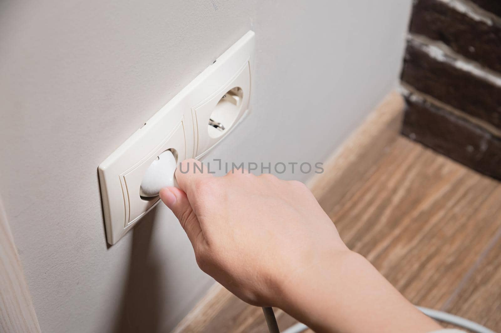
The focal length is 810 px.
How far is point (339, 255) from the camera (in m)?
0.465
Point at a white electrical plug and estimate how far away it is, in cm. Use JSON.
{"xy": [159, 175], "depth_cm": 49.2}
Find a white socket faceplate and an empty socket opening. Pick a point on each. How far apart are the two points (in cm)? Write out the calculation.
White socket faceplate: at (175, 134), depth: about 48.9 cm
Empty socket opening: at (225, 112), depth: about 54.7 cm
Difference across the image: about 3.3 cm
Depth difference = 54.7 - 48.9 = 5.8 cm
Straight-line distance = sqrt(difference across the image^2 + depth difference^2) = sqrt(3.3^2 + 5.8^2) = 6.7 cm
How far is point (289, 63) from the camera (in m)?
0.587
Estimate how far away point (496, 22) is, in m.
0.695
